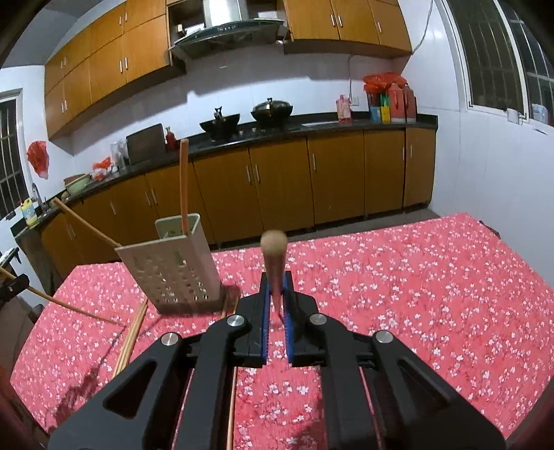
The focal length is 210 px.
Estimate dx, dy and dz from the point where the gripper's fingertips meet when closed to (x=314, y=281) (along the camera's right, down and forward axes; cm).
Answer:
(6.3, 5.8, 21.5)

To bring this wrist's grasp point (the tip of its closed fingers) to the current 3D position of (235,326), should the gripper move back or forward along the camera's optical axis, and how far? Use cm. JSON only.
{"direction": "back", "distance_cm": 5.6}

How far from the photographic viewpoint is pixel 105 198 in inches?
51.38

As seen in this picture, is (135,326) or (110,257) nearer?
(135,326)

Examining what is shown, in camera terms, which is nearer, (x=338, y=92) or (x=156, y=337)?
(x=156, y=337)

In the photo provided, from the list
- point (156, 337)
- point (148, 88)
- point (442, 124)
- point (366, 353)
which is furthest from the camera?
point (148, 88)

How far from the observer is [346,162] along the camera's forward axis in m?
1.393

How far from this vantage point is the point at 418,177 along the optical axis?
4.853ft

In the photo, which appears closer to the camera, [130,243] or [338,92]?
[130,243]

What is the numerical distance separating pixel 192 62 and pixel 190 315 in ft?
6.648

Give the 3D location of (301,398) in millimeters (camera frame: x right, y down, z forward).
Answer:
(28, 191, 177)

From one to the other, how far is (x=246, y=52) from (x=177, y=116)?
33.13 inches

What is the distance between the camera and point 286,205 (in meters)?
1.506

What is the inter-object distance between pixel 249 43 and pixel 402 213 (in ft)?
6.536

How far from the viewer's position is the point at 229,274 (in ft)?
1.279

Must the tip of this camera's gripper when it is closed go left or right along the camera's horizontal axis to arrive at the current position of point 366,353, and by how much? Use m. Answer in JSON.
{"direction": "right", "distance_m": 0.031}

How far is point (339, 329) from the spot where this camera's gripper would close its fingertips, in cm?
6.3

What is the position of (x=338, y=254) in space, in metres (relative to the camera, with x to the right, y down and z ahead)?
(0.119, 0.056, 0.397)

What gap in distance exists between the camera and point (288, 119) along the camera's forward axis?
5.709 feet

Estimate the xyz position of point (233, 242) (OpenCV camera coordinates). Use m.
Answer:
(-0.335, 0.133, 1.646)

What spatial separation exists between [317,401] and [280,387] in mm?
46

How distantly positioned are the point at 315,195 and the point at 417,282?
4.065 ft

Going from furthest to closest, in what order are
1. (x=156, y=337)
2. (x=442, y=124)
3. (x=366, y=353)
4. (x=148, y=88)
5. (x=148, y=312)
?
1. (x=148, y=88)
2. (x=442, y=124)
3. (x=148, y=312)
4. (x=156, y=337)
5. (x=366, y=353)

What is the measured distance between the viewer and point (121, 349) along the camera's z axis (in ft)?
0.763

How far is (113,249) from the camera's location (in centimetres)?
153.5

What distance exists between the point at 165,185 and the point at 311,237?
1.120 m

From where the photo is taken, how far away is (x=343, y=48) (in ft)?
4.281
